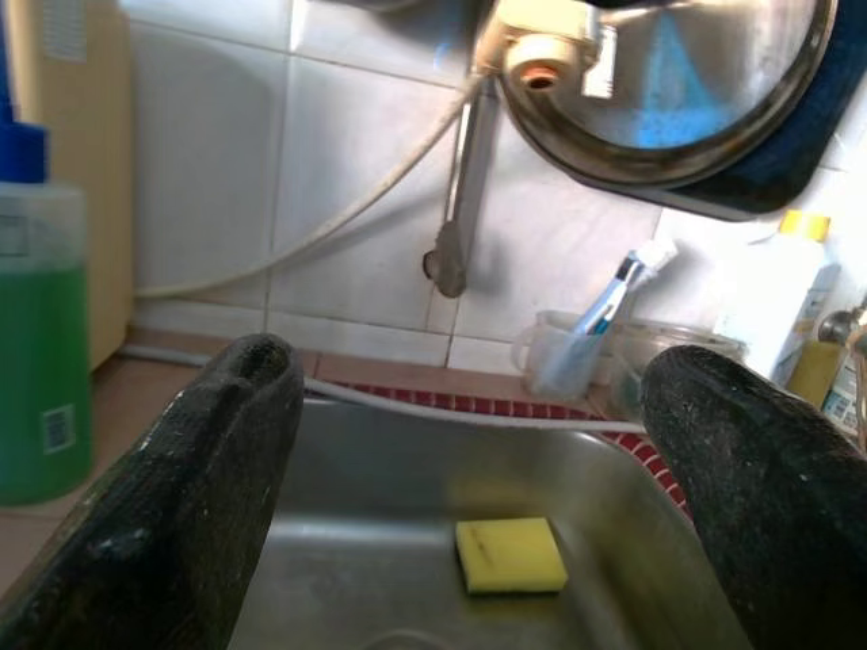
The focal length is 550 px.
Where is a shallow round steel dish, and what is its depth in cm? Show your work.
Position in the image: (711, 73)
Edge pixels: (504, 93), (802, 93)
Size in the image = 802 − 504 = 298 px
Physical size ≈ 24.7 cm
Distance = focal length × physical size / size in the image = 550 × 24.7 / 298 = 45.6 cm
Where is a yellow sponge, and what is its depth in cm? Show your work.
Position in the image: (510, 554)
Edge pixels: (460, 556), (559, 554)
Size in the image = √((559 − 460)² + (556 − 554)²) = 99 px
Physical size ≈ 9.5 cm
Distance = focal length × physical size / size in the image = 550 × 9.5 / 99 = 52.8 cm
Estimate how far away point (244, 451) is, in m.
0.073
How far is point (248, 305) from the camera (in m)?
0.522
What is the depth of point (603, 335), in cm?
51.6
